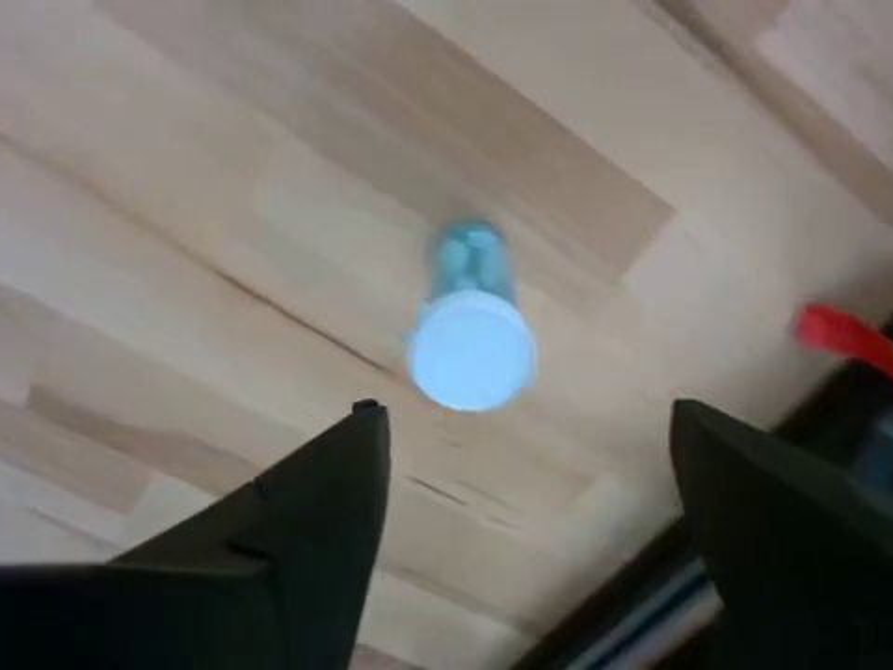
Which side of the red tag at (854, 345) is the midpoint between the red tag at (854, 345) and the small medicine bottle at (475, 348), right or left? Return JSON.

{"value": "left"}

If a robot misplaced the small medicine bottle at (475, 348) onto the red tag at (854, 345)'s location, which direction in the image fixes it, right or left? Return JSON.

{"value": "left"}

If the red tag at (854, 345) were put where the small medicine bottle at (475, 348) is and the small medicine bottle at (475, 348) where the red tag at (854, 345) is, would the small medicine bottle at (475, 348) be moving toward the camera? Return JSON.

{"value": "no"}

